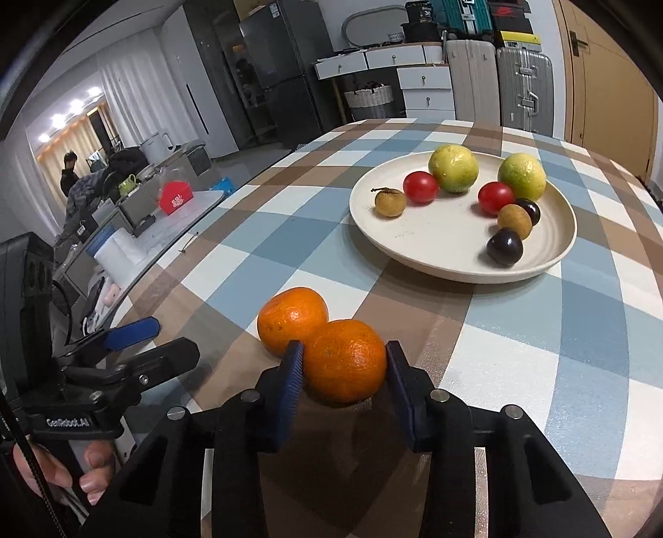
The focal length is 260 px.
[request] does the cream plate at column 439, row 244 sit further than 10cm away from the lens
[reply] Yes.
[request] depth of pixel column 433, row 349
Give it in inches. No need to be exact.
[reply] 5in.
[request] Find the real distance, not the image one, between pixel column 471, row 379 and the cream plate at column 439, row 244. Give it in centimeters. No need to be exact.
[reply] 10cm.
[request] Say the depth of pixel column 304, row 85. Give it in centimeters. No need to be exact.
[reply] 150cm.
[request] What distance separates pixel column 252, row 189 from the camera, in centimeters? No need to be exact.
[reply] 36cm.
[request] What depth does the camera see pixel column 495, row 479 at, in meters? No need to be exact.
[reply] 0.05m.
